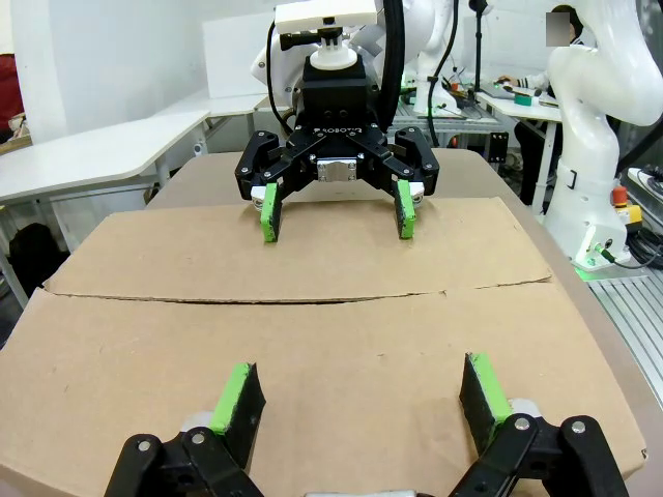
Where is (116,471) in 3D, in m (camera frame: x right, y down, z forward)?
(-0.055, 0.056, 0.073)

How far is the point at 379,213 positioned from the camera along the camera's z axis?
1.027ft

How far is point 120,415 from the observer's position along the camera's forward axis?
141 mm

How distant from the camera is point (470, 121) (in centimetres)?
144.6

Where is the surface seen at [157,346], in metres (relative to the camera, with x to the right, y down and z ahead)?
(-0.090, 0.048, 0.177)

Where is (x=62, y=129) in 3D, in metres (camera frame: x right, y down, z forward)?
(-1.165, -0.538, 1.271)

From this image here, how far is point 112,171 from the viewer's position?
28.12 inches

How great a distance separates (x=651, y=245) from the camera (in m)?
0.613

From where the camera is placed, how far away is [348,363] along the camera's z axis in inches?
6.59

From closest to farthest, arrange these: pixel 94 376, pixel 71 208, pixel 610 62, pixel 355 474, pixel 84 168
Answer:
1. pixel 355 474
2. pixel 94 376
3. pixel 610 62
4. pixel 84 168
5. pixel 71 208

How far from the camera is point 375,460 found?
12.5 cm

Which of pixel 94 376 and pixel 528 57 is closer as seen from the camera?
pixel 94 376

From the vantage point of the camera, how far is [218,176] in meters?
0.625

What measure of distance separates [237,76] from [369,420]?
75.52 inches

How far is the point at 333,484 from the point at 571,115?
65.8 centimetres

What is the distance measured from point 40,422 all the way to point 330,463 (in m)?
0.142

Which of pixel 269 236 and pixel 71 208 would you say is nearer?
pixel 269 236

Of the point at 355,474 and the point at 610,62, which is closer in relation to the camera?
the point at 355,474

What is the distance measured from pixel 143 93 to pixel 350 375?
2282mm

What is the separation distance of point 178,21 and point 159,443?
295.1cm

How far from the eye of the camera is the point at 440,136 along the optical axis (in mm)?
1507

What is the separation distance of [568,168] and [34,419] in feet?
2.413

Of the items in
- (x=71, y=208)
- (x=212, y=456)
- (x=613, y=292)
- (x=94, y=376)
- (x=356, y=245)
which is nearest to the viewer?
(x=212, y=456)
